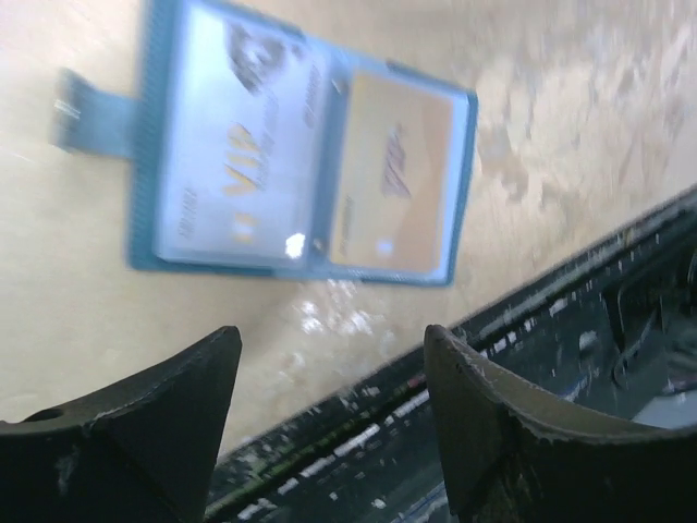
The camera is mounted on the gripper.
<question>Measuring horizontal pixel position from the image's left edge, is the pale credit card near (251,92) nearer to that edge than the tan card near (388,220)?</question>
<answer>yes</answer>
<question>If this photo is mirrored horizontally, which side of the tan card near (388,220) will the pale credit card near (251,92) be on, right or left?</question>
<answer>right</answer>
